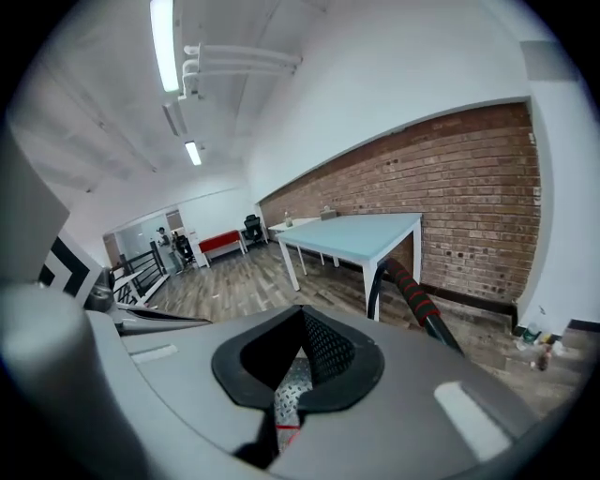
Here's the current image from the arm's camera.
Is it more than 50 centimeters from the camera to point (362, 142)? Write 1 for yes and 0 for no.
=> 1
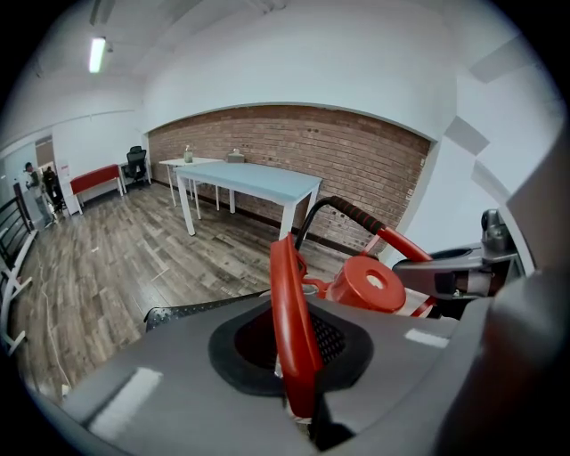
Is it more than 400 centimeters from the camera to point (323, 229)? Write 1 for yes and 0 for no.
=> 0
